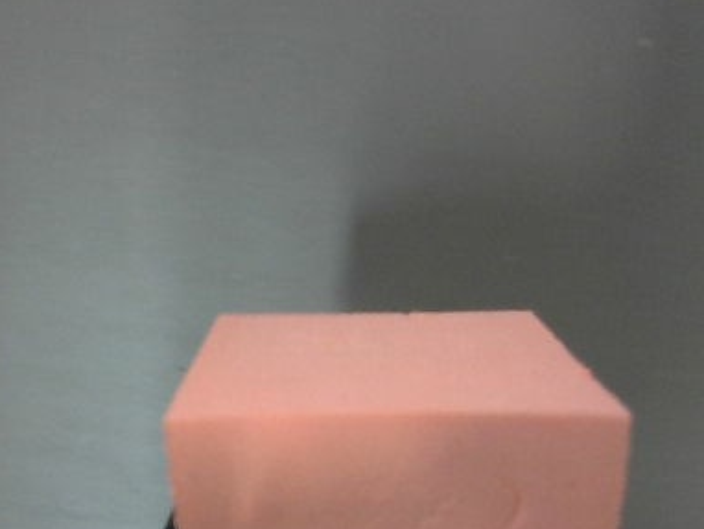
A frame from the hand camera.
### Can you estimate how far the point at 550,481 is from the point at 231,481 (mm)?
44 mm.

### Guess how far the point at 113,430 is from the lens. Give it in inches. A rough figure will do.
10 in.

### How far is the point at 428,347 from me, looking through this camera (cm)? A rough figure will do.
15 cm.

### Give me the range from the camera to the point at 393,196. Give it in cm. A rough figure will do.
24 cm.

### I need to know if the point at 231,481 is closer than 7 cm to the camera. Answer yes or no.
No.

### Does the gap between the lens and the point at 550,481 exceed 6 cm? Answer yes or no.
Yes.

